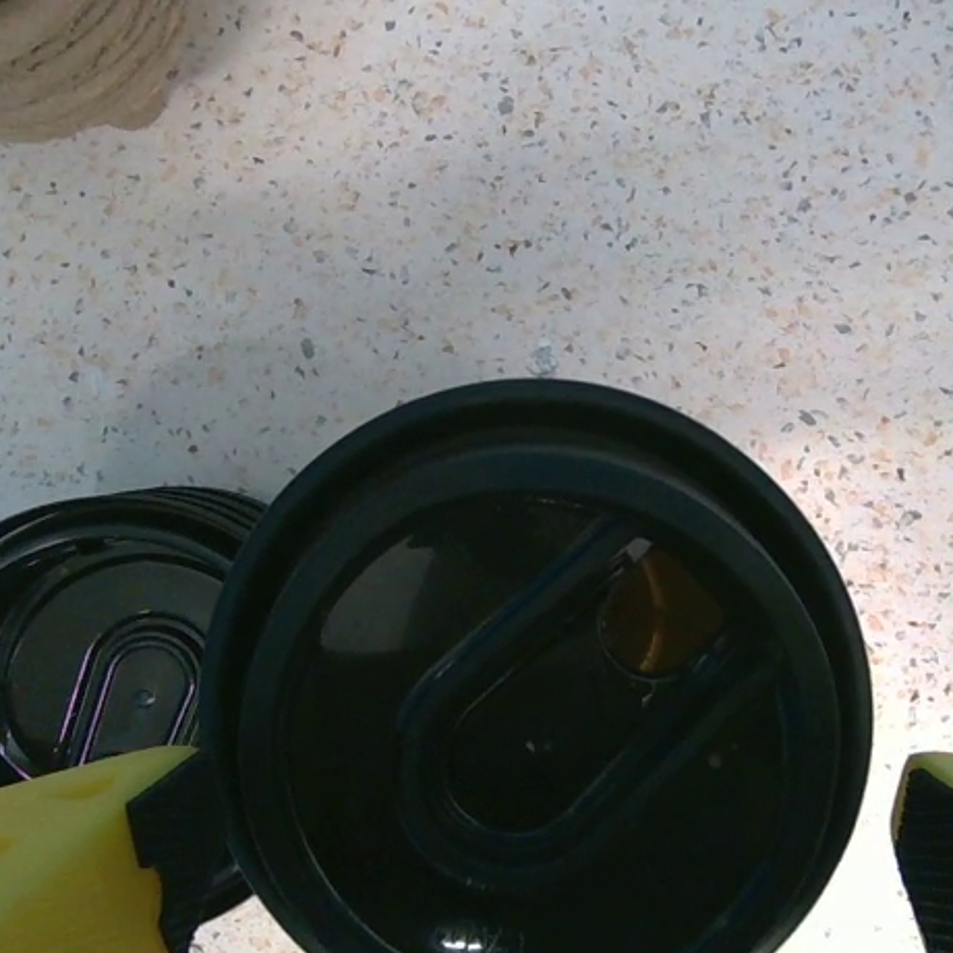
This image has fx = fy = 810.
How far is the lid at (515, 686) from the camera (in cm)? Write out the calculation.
Real size ≈ 8.2 cm
Edge pixels: (206, 685), (867, 689)
Size in pixels = √((867 - 206)² + (689 - 685)²) = 661 px
Distance = focal length · real size / size in pixels = 810 · 8.2 / 661 = 10.0 cm
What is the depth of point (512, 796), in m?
0.100
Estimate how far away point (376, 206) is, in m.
0.219
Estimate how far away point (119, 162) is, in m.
0.219
